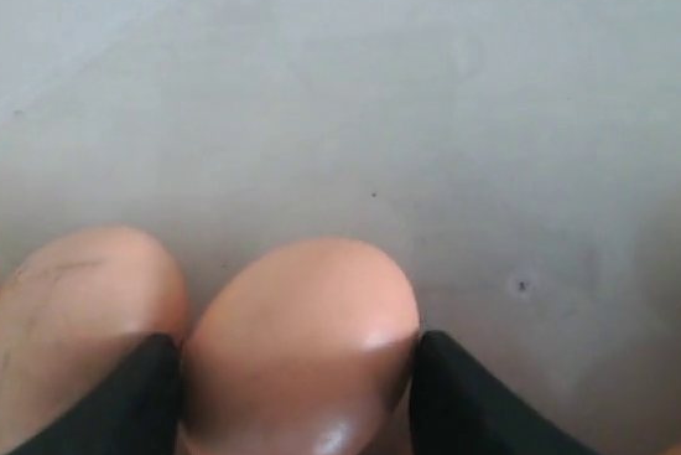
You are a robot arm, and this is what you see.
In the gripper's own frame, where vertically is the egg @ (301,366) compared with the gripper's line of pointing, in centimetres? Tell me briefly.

1.1 cm up in the wrist view.

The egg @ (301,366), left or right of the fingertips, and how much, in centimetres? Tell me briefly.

0.1 cm to the right, roughly.

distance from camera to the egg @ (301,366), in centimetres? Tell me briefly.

10.5 cm, roughly.

